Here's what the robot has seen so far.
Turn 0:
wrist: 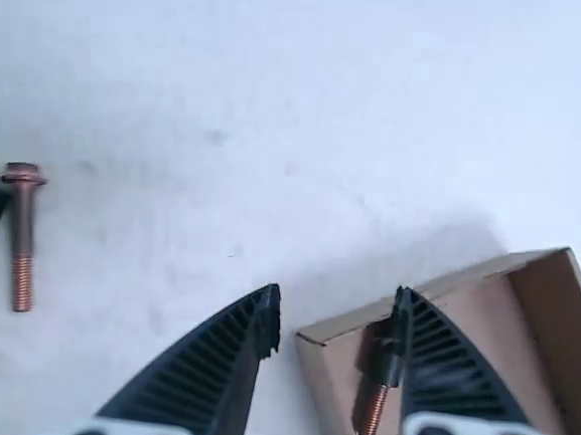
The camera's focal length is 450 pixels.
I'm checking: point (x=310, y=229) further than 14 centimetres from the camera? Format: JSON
{"estimate": true}
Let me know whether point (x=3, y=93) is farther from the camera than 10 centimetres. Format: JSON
{"estimate": true}
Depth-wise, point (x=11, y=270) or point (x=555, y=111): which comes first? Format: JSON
{"estimate": "point (x=11, y=270)"}
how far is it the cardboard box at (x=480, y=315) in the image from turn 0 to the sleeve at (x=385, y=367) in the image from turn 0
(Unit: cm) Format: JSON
{"estimate_cm": 7.2}
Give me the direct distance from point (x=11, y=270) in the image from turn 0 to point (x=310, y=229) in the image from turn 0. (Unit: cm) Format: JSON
{"estimate_cm": 15.1}
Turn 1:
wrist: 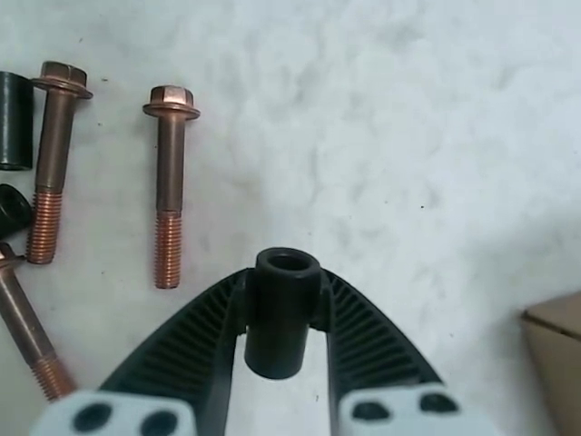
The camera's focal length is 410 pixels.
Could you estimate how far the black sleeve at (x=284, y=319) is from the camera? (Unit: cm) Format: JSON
{"estimate_cm": 11.8}
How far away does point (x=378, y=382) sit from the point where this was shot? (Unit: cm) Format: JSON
{"estimate_cm": 8.2}
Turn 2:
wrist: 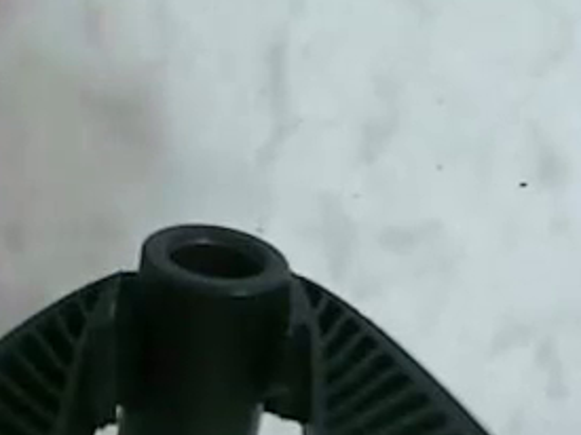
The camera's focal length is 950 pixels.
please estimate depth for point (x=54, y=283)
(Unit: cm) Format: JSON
{"estimate_cm": 15.6}
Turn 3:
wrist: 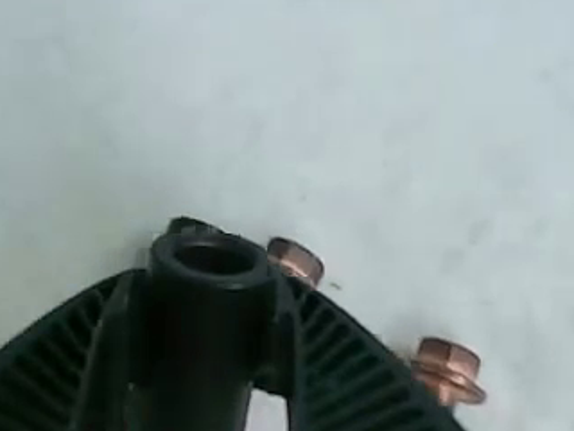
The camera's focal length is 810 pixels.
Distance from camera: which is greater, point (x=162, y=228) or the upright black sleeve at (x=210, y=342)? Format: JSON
{"estimate": "point (x=162, y=228)"}
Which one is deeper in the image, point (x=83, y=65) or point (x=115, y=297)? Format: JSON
{"estimate": "point (x=83, y=65)"}
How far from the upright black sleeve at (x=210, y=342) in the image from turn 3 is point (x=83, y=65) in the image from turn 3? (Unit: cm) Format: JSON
{"estimate_cm": 12.6}
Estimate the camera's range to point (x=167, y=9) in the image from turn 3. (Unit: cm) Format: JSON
{"estimate_cm": 23.0}
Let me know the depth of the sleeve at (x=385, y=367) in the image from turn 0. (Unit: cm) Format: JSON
{"estimate_cm": 24.3}
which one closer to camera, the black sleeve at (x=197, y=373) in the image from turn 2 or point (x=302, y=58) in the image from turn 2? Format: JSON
{"estimate": "black sleeve at (x=197, y=373) in the image from turn 2"}
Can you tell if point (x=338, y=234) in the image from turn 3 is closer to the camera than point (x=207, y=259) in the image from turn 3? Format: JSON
{"estimate": false}
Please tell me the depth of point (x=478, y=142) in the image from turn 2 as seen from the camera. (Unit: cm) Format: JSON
{"estimate_cm": 16.2}
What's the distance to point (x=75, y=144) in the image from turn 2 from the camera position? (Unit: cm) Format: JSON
{"estimate_cm": 15.6}
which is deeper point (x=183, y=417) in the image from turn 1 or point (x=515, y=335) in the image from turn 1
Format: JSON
{"estimate": "point (x=515, y=335) in the image from turn 1"}
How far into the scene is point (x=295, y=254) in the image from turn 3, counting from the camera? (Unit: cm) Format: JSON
{"estimate_cm": 18.6}
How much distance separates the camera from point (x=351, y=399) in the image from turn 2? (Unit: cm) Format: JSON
{"estimate_cm": 10.5}
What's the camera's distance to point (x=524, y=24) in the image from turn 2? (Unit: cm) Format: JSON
{"estimate_cm": 16.2}
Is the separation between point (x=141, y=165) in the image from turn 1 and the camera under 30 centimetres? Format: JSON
{"estimate": true}
